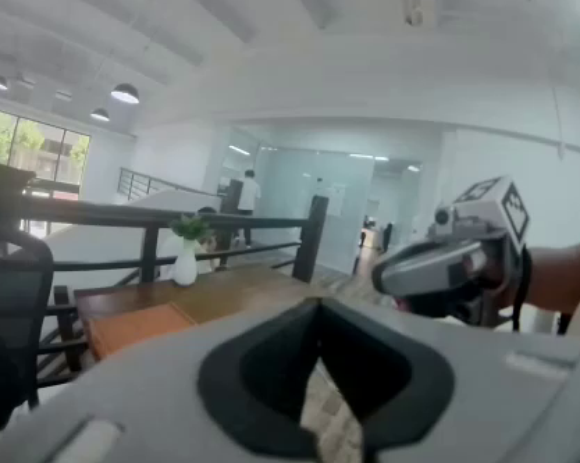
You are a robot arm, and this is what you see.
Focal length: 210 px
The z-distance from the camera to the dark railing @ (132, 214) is 2.5 ft.
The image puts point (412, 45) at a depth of 5.2 ft.
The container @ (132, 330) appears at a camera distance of 1.5 ft.
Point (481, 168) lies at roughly 4.6 ft from the camera.
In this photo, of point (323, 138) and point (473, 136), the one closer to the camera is point (473, 136).
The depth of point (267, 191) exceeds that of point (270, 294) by 13.3 ft.
